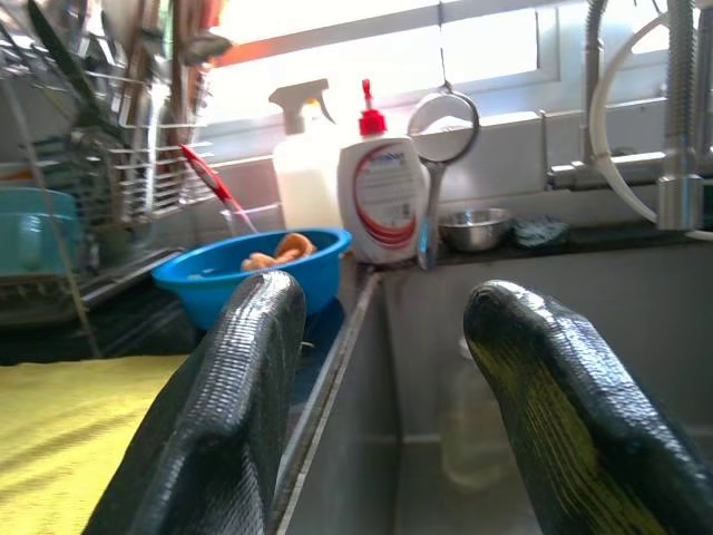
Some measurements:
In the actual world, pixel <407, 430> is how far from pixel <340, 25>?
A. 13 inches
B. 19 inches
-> B
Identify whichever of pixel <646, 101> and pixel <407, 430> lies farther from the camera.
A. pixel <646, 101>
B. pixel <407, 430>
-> B
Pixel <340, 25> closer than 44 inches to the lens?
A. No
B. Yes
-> B
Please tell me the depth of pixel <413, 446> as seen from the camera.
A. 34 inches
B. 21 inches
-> B
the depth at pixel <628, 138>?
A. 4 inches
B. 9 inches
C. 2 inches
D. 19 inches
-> D
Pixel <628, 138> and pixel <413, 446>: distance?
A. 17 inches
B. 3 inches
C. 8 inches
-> A
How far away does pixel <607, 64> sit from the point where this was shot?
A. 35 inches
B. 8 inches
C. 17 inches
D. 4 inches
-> C
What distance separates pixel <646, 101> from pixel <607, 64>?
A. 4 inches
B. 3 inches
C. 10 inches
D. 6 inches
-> B
